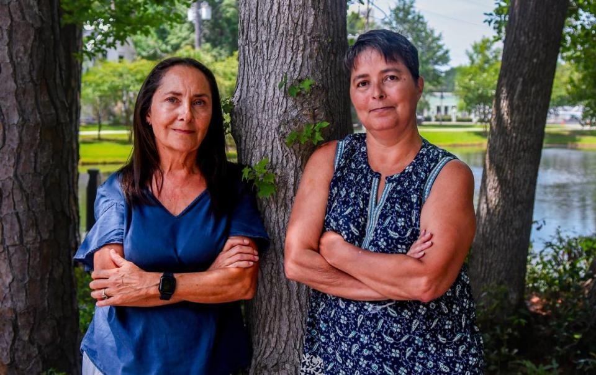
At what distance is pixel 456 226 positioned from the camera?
88.2 inches

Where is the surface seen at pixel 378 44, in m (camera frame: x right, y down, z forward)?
(0.30, -0.54, 2.37)

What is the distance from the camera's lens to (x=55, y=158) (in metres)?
3.60

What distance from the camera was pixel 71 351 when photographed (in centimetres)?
371

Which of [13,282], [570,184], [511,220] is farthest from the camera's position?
[570,184]

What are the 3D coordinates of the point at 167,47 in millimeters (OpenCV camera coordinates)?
(-7877, -8479, 38031)

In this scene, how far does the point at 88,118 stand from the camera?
46656 mm

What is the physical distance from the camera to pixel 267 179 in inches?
106

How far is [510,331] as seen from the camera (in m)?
4.77

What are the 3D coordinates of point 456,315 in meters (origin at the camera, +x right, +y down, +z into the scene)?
(0.59, 0.48, 2.35)

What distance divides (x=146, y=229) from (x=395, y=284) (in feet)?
3.22

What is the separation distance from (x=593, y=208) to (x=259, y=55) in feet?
47.0

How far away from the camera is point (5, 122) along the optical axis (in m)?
3.37

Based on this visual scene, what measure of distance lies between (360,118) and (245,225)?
637 mm

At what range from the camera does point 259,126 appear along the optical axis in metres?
2.83

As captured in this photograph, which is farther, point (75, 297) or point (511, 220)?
point (511, 220)

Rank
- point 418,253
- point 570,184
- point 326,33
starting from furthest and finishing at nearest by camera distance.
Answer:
point 570,184, point 326,33, point 418,253

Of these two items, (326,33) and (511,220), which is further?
(511,220)

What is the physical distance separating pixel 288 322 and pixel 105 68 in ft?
95.5

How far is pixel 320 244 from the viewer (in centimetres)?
242

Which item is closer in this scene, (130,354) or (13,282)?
(130,354)

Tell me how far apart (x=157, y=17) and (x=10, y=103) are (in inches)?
161

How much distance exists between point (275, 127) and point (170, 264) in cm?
77
